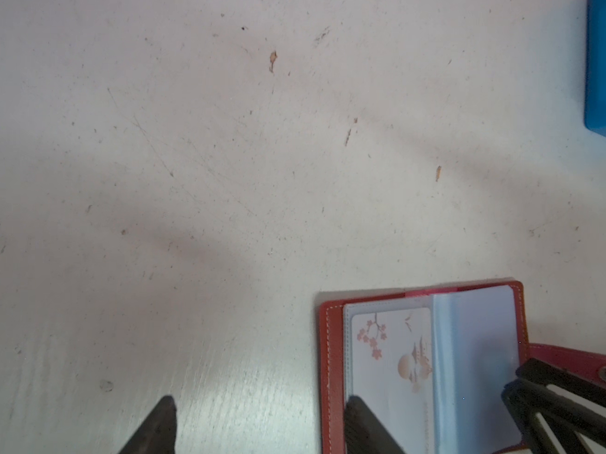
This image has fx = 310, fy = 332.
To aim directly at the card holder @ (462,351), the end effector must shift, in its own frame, down.
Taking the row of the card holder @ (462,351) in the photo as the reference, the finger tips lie below it.
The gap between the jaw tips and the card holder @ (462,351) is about 6.1 in.
